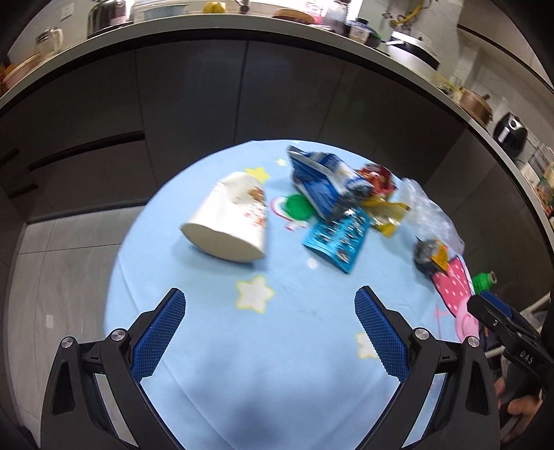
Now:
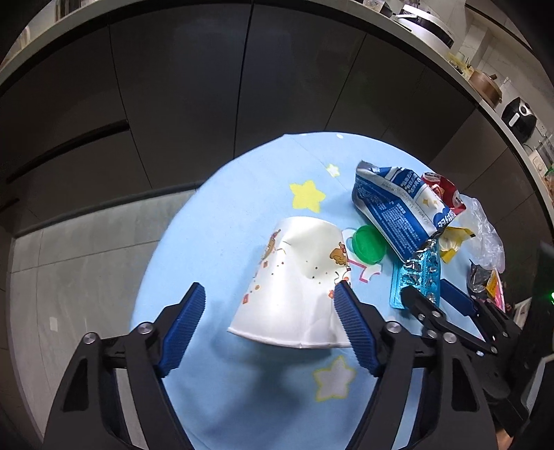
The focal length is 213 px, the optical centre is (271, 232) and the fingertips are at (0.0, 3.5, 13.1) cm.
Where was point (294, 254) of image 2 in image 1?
[225, 188]
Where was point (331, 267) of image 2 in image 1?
[249, 200]
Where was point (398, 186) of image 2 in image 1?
[323, 166]
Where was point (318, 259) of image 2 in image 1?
[239, 193]
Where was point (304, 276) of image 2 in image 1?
[229, 201]
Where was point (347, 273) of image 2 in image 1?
[261, 207]
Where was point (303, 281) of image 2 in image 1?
[228, 203]
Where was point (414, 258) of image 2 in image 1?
[338, 220]
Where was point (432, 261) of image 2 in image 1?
[355, 223]
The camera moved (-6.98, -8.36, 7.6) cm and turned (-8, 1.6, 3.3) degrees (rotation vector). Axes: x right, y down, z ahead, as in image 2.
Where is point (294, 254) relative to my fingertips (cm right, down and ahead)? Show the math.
Same point in image 1: (225, 188)
Lens distortion: small
With the camera's turn undone = (225, 188) rotated by (8, -1.6, -3.3) degrees = (213, 159)
Disparity in y = 159 - 254 = -95 px
Pixels from centre = 159 - 232 = -73 px
Depth = (focal length * move down - pixels from centre * move ahead) / disparity = (213 * (-8.36) - (-73) * 7.6) / (-95) = (-1780.68 - (-554.8)) / (-95) = -1225.88 / (-95) = 12.9 cm
Right of the camera = (x - centre x) * depth / focal length = (294 - 271) * 12.9 / 213 = 1.4 cm
Down from the camera = (y - centre y) * depth / focal length = (254 - 232) * 12.9 / 213 = 1.3 cm
From the fingertips = (right, down, depth) - fingertips = (1.4, 1.3, 12.9) - (0.0, 3.5, 13.1) = (1.4, -2.2, -0.2) cm
Between the fingers? no
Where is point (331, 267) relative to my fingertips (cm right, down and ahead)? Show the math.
Same point in image 1: (249, 200)
Lens distortion: small
With the camera's turn undone = (249, 200) rotated by (8, -1.6, -3.3) degrees = (239, 170)
Disparity in y = 170 - 267 = -97 px
Pixels from centre = 170 - 232 = -62 px
Depth = (focal length * move down - pixels from centre * move ahead) / disparity = (213 * (-8.36) - (-62) * 7.6) / (-97) = (-1780.68 - (-471.2)) / (-97) = -1309.48 / (-97) = 13.5 cm
Right of the camera = (x - centre x) * depth / focal length = (331 - 271) * 13.5 / 213 = 3.8 cm
Down from the camera = (y - centre y) * depth / focal length = (267 - 232) * 13.5 / 213 = 2.2 cm
From the fingertips = (right, down, depth) - fingertips = (3.8, 2.2, 13.5) - (0.0, 3.5, 13.1) = (3.8, -1.3, 0.4) cm
Between the fingers? maybe
